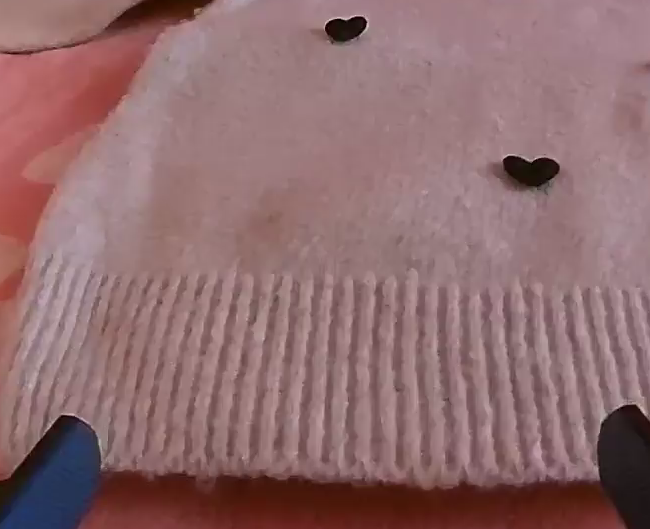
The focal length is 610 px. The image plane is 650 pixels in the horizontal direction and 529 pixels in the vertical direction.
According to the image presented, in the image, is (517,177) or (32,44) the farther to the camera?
(32,44)

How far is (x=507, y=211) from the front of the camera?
194 mm

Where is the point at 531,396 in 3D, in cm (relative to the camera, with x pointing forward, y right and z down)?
(14.3, 5.0, 3.3)

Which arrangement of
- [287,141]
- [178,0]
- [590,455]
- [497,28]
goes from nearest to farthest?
[590,455] → [287,141] → [497,28] → [178,0]

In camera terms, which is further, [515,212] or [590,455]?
[515,212]

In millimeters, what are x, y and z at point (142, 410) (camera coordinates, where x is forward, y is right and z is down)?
(149, -47, 38)

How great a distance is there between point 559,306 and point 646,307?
0.03 m

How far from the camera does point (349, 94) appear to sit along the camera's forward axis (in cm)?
25.1

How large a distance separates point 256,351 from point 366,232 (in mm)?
54

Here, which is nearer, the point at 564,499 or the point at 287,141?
the point at 564,499

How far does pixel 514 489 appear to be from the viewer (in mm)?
135

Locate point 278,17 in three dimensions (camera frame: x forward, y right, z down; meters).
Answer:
(0.305, -0.025, -0.130)

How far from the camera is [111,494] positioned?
0.467ft

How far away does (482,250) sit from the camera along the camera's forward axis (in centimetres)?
18.2

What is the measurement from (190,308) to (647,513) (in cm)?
12.9

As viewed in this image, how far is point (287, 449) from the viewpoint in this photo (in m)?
0.14

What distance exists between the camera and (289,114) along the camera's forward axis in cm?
24.1

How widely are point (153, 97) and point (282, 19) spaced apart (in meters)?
0.09

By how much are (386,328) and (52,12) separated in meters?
0.34

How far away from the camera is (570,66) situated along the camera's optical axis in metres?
0.26

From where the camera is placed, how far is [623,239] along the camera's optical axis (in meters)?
0.18

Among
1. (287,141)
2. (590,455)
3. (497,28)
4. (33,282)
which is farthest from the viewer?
(497,28)

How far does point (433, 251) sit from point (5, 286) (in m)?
0.14
